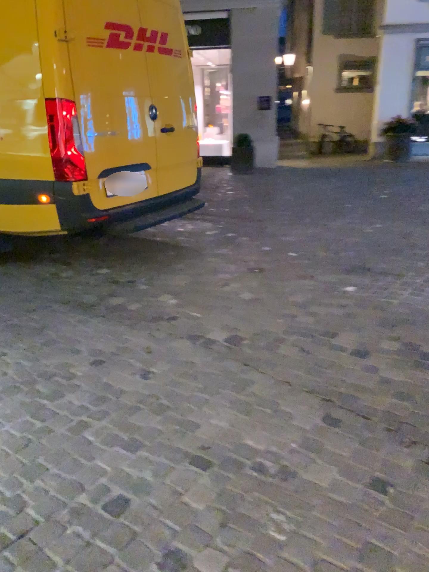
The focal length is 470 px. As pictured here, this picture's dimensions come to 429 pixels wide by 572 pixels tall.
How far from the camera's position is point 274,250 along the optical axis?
4.52 meters

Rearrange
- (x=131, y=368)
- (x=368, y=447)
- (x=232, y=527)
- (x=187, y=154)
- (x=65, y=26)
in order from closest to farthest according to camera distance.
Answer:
(x=232, y=527), (x=368, y=447), (x=131, y=368), (x=65, y=26), (x=187, y=154)

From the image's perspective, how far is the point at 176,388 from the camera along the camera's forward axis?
2.39m

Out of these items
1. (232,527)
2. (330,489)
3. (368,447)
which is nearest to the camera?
(232,527)

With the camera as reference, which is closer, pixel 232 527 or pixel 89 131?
pixel 232 527

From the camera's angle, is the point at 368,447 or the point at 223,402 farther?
the point at 223,402

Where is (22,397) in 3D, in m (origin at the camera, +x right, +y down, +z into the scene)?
(-0.92, 0.57, 2.30)

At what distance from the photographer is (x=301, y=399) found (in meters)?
2.28

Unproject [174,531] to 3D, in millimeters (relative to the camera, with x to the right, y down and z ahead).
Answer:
(-128, 821, 1546)

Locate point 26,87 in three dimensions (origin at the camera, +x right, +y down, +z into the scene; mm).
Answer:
(-1349, -1391, 3428)

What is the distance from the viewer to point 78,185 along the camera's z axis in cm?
347

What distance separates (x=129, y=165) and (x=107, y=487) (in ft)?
8.63

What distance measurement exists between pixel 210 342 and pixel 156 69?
2.22m

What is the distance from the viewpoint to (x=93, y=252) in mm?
4633

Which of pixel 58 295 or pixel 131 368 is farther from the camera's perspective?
pixel 58 295

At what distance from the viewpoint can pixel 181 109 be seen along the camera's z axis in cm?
402

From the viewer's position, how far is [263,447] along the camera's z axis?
1.95m

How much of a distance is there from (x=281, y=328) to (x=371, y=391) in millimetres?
787

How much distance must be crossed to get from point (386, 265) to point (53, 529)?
3341mm

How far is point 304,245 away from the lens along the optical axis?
15.3ft

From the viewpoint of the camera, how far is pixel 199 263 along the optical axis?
13.8 ft

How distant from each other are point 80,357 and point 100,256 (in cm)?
194

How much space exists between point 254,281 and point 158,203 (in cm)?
106
